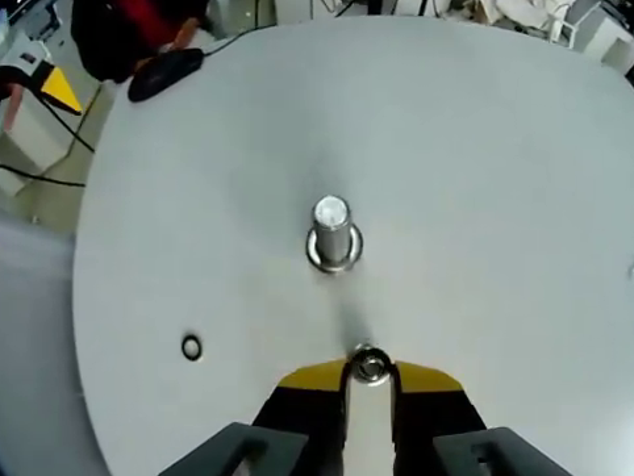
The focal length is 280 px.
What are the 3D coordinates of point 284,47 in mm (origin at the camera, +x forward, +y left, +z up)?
(282, 48, 229)

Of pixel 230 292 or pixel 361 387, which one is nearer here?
pixel 361 387

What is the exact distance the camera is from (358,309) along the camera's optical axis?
175 millimetres

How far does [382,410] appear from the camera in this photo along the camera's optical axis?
0.15 meters

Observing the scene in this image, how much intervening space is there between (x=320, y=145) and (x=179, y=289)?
159mm

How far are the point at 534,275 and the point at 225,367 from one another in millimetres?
240

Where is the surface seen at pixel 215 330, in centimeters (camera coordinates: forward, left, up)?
(17.7, 7.2, -6.3)

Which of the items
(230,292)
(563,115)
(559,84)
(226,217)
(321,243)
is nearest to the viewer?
(321,243)

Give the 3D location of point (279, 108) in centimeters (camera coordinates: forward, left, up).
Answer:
(24.1, 3.8, 12.1)

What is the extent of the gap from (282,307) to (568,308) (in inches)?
9.09

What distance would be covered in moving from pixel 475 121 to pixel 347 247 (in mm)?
192

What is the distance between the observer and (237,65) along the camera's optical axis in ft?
0.91

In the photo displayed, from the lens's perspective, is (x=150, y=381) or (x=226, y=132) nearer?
(x=150, y=381)

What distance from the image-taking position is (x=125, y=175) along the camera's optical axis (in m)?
0.23

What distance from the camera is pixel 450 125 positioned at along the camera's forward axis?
0.22 m

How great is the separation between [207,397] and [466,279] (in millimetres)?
201

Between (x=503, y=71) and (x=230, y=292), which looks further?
(x=503, y=71)

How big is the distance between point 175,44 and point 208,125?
771mm

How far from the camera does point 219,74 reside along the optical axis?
0.899 feet

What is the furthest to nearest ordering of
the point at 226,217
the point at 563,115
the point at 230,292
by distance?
the point at 563,115, the point at 226,217, the point at 230,292

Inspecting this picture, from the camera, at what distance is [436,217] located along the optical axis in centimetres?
19.3

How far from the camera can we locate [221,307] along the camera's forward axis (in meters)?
0.18

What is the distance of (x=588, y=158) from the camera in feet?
0.67
